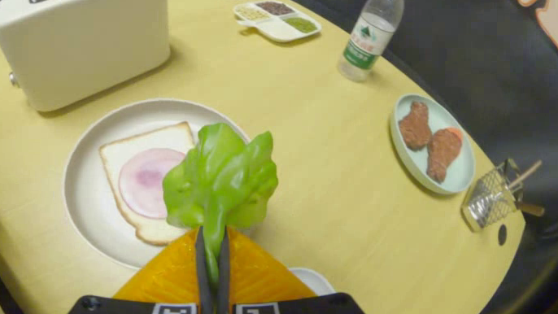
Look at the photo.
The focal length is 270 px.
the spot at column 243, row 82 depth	38.1 cm
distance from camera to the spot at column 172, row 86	33.7 cm
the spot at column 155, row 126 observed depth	28.1 cm
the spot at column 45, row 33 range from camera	15.8 cm
